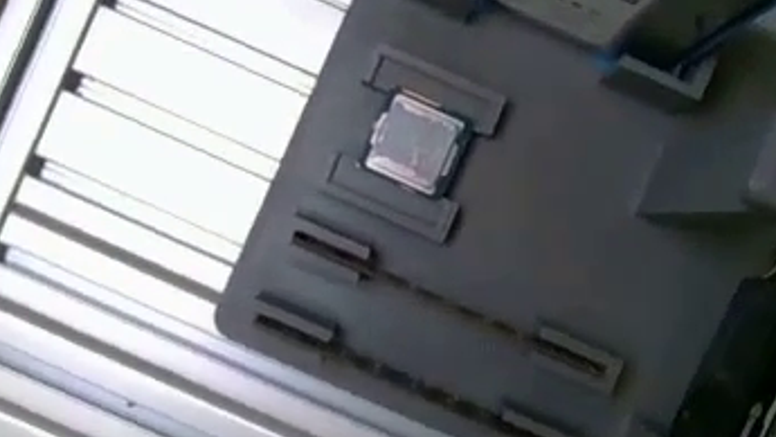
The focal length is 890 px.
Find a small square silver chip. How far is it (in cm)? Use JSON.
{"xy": [417, 140], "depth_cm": 35.7}
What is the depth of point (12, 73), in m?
0.373
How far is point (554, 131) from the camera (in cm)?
36.9
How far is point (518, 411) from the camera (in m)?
0.369
